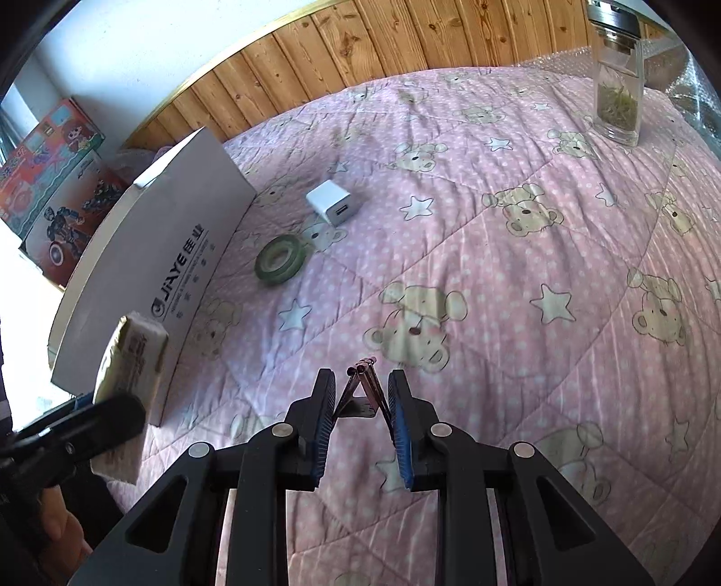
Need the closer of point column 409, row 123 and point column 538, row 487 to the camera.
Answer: point column 538, row 487
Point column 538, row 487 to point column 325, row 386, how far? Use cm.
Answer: 8.5 centimeters
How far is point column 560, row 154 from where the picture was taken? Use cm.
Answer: 18.7 centimeters
